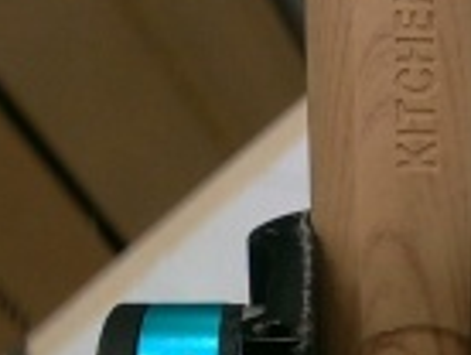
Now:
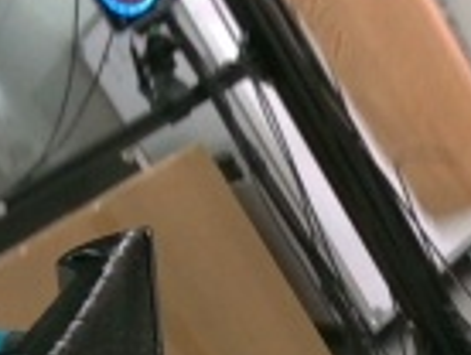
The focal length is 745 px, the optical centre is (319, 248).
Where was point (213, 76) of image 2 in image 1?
out of view
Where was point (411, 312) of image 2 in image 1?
hidden
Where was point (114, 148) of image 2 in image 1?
out of view
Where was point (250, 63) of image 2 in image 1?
out of view
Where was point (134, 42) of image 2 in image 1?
out of view
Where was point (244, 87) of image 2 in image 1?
out of view
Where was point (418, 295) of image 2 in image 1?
hidden
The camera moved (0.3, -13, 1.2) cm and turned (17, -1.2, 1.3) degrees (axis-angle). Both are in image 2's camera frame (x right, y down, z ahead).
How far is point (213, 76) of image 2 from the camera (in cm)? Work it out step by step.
Match in image 1: out of view, so can't triangulate
Depth ≈ 137.0 cm
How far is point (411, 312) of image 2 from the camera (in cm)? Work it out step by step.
Match in image 1: hidden, so can't triangulate
Depth ≈ 152.1 cm
